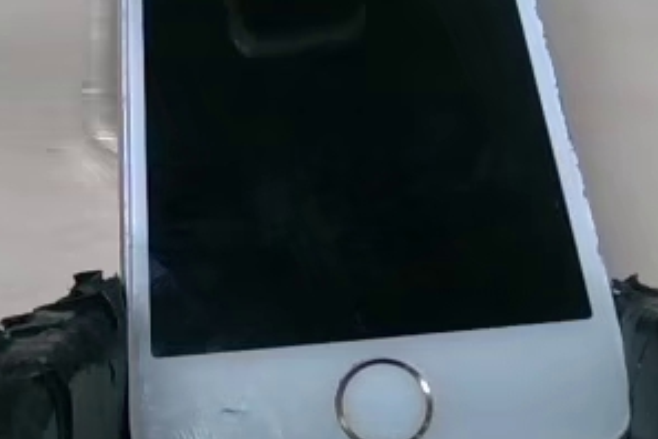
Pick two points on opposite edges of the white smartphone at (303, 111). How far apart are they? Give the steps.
Actual size ≈ 5.4 cm
Endpoints: (125, 123), (558, 94)
Apparent size = √((558 - 125)² + (123 - 94)²) = 434 px
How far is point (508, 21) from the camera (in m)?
0.113
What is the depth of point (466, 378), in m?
0.093
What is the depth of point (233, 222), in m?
0.102
